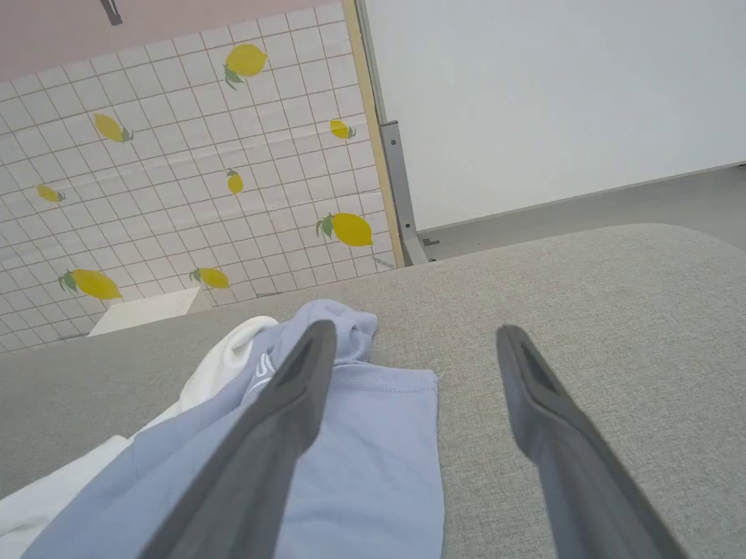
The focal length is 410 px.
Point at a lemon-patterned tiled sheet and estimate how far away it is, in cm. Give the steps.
Pixel: (153, 170)
Endpoints: (83, 61), (135, 298)
Span in pixels = √((135 − 83)² + (298 − 61)²) = 243 px
Real span ≈ 44.8 cm
Depth = focal length × real span ÷ span in pixels = 410 × 44.8 ÷ 243 = 75.6 cm
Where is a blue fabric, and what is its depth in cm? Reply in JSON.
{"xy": [358, 544], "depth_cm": 19.7}
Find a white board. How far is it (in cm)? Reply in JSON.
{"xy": [561, 97], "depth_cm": 90.0}
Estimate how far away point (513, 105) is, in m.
0.90
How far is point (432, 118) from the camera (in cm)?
89.3
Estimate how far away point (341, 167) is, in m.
0.76
